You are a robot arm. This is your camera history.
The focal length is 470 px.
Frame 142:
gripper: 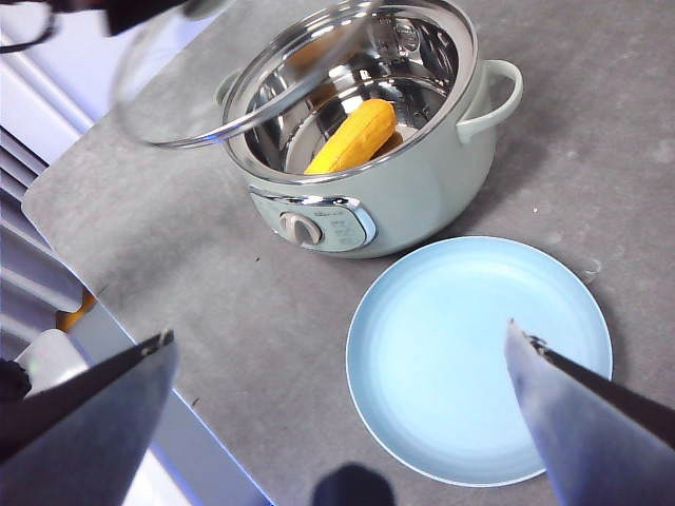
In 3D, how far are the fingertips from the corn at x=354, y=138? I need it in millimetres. Distance is 344 mm.
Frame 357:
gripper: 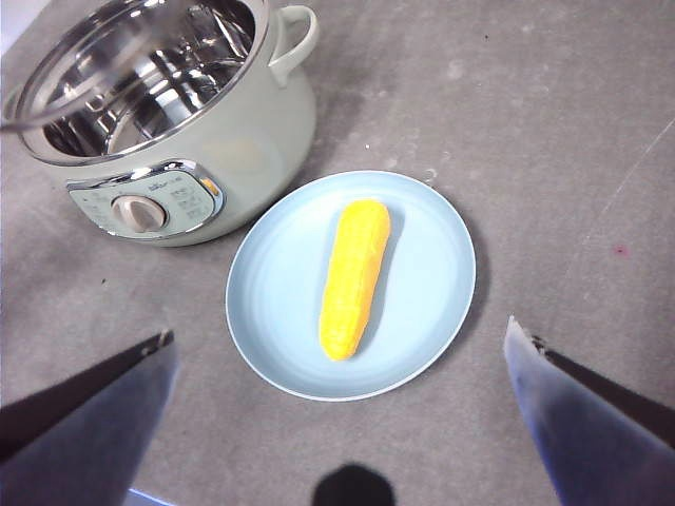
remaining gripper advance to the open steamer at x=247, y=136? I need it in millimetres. 264 mm more.
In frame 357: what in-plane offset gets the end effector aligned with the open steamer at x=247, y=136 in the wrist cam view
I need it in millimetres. The offset is 76 mm to the left and 22 mm up.
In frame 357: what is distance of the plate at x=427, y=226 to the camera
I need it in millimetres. 388 mm, roughly.
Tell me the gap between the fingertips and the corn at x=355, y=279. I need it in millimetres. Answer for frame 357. The corn at x=355, y=279 is 213 mm away.
